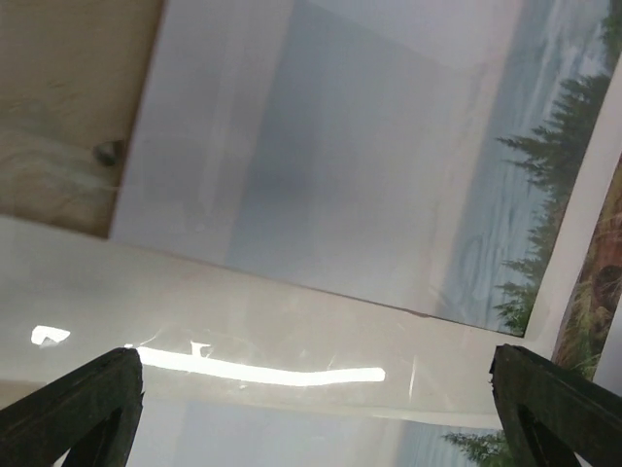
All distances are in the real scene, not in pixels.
Length of the straight line joining the spot at (x=262, y=387) and the spot at (x=124, y=61)?
Answer: 4.9 inches.
Estimate the distance that separates the spot at (x=120, y=304) and the spot at (x=570, y=68).
Answer: 8.6 inches.
What is the distance between the camera and the spot at (x=156, y=121)?
Answer: 4.8 inches.
What's the z-distance of the spot at (x=24, y=192) from the camera?
Answer: 4.4 inches.
Is the spot at (x=262, y=387) in front of the spot at (x=569, y=252), as seen from the camera? (Y/N)
Answer: Y.
Where along the depth axis is the spot at (x=124, y=61), counting from the camera?
Answer: 4.6 inches.
At what distance from the camera does the spot at (x=120, y=304) appear?
Answer: 4.9 inches.
How far back from the lens is the spot at (x=570, y=68)?
Answer: 7.0 inches.
